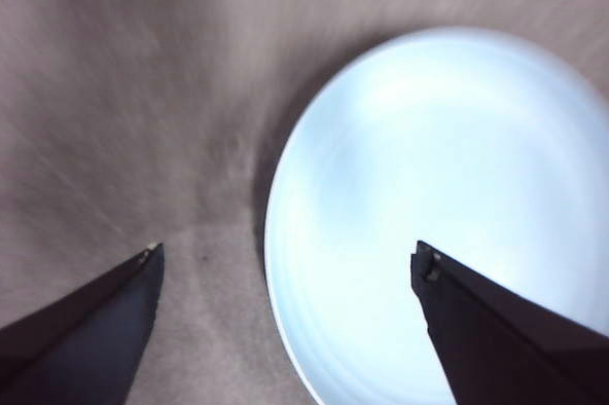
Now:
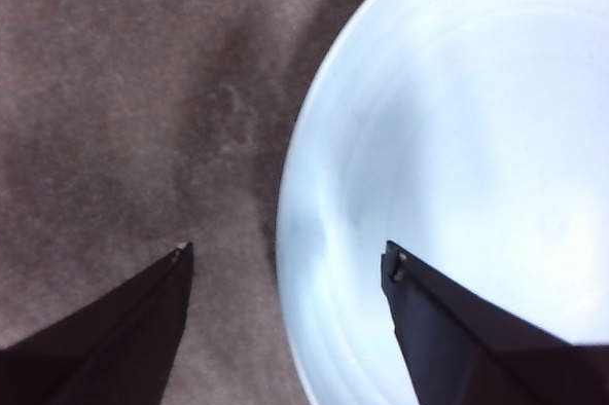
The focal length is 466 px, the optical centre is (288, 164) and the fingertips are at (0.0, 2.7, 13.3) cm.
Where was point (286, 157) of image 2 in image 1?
[273, 180]
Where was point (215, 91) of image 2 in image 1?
[227, 136]
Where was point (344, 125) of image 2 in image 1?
[312, 160]
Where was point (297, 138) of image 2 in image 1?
[282, 165]
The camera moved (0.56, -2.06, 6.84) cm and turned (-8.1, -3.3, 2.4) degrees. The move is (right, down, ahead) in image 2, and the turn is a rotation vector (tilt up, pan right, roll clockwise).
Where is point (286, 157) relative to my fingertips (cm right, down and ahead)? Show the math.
Match in image 1: (273, 180)
Lens distortion: small
With the camera's turn undone = (273, 180) rotated by (8.1, 3.3, -2.4) degrees = (299, 114)
Parallax in y = 114 - 157 = -43 px
Pixels from centre = 114 - 164 = -50 px
Depth = (focal length · move down - pixels from centre · move ahead) / parallax = (466 · (-2.06) - (-50) · 6.84) / (-43) = (-959.96 - (-342)) / (-43) = -617.96 / (-43) = 14.4 cm
Right of the camera = (x - centre x) · depth / focal length = (286 - 288) · 14.4 / 466 = -0.1 cm
Down from the camera = (y - centre y) · depth / focal length = (157 - 164) · 14.4 / 466 = -0.2 cm
From the fingertips = (right, down, depth) - fingertips = (-0.1, -0.2, 14.4) - (0.0, 2.7, 13.3) = (-0.1, -2.9, 1.1) cm
Would closing now pinch that exact spot? no
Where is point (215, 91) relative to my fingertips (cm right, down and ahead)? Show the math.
Match in image 1: (227, 136)
Lens distortion: small
With the camera's turn undone = (227, 136) rotated by (8.1, 3.3, -2.4) degrees = (251, 71)
Parallax in x = 251 - 215 = 36 px
Pixels from centre = 251 - 288 = -37 px
Depth = (focal length · move right - pixels from centre · move ahead) / parallax = (466 · 0.56 - (-37) · 6.84) / 36 = (260.96 - (-253.08)) / 36 = 514.04 / 36 = 14.3 cm
Right of the camera = (x - centre x) · depth / focal length = (215 - 288) · 14.3 / 466 = -2.2 cm
Down from the camera = (y - centre y) · depth / focal length = (91 - 164) · 14.3 / 466 = -2.2 cm
From the fingertips = (right, down, depth) - fingertips = (-2.2, -2.2, 14.3) - (0.0, 2.7, 13.3) = (-2.2, -4.9, 1.0) cm
Would closing now pinch that exact spot? no
